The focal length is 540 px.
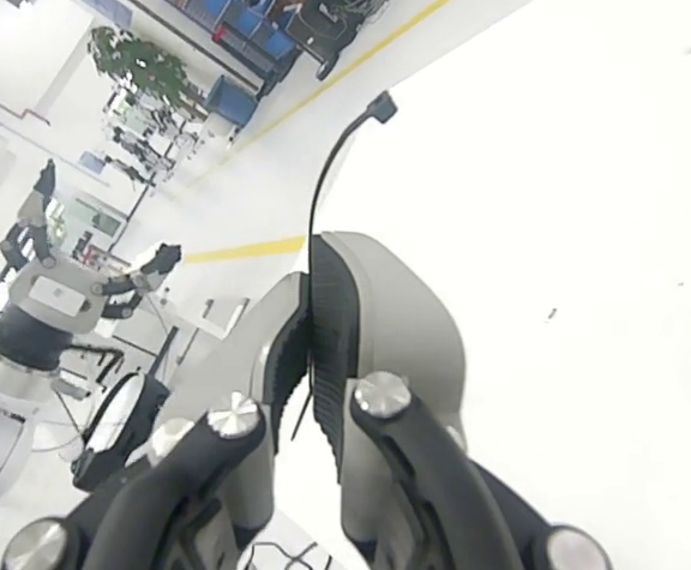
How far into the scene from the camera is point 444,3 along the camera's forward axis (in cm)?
279.2

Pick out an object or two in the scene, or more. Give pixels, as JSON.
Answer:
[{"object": "thin black zip tie", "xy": [319, 183]}]

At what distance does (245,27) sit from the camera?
4.554m

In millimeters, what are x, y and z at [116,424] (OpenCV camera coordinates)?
(-1235, 740, 2794)

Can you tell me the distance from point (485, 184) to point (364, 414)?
1.452ft

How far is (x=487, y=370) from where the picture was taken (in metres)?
0.382

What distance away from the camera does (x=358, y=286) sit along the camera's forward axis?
10.8cm

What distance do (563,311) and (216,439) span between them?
1.034ft

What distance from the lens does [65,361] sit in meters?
0.474

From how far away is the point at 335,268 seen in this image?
0.382ft

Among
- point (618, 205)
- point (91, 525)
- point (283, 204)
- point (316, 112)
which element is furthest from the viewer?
point (316, 112)

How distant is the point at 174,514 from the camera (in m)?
0.072

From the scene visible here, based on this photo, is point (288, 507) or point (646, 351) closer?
point (646, 351)

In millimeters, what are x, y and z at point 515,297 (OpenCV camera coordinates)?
(121, 8, 397)

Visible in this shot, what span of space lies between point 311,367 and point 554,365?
10.15 inches

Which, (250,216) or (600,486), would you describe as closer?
(600,486)

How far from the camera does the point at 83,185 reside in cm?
650.0

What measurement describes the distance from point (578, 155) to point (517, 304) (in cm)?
12.7
